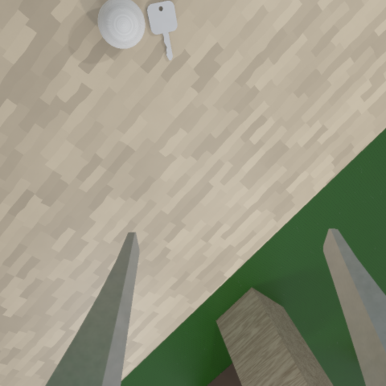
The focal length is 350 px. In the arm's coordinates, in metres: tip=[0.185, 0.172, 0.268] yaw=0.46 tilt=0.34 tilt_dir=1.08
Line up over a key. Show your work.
Key: pixel (162, 22)
Where the gripper would land: (141, 89)
Error right in the picture ≈ 0.025 m
Error up in the picture ≈ 0.060 m
Picture right, in the arm's axes = (cos(yaw), sin(yaw)) = (cos(0.46), sin(0.46)) = (0.896, 0.444)
Picture up, in the arm's axes = (-sin(yaw), cos(yaw)) = (-0.444, 0.896)
Move = error right × picture right + error up × picture up = 0.025 × (0.896, 0.444) + 0.060 × (-0.444, 0.896) = (-0.004, 0.065) m
Target = tip + move = (0.185, 0.172) + (-0.004, 0.065) = (0.181, 0.237) m
Distance to move = √((-0.004)² + 0.065²) = 0.065 m
Lined up before moving (within 0.02 m)? 0.065 ≥ 0.02, so no
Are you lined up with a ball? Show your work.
Ball: pixel (121, 23)
Where the gripper would land: (141, 89)
Error right in the picture ≈ -0.015 m
Error up in the picture ≈ 0.062 m
Picture right, in the arm's axes = (cos(yaw), sin(yaw)) = (cos(0.46), sin(0.46)) = (0.896, 0.444)
Picture up, in the arm's axes = (-sin(yaw), cos(yaw)) = (-0.444, 0.896)
Move = error right × picture right + error up × picture up = -0.015 × (0.896, 0.444) + 0.062 × (-0.444, 0.896) = (-0.041, 0.049) m
Target = tip + move = (0.185, 0.172) + (-0.041, 0.049) = (0.144, 0.221) m
Distance to move = √((-0.041)² + 0.049²) = 0.064 m
Lined up (within 0.02 m)? 0.064 ≥ 0.02, so no
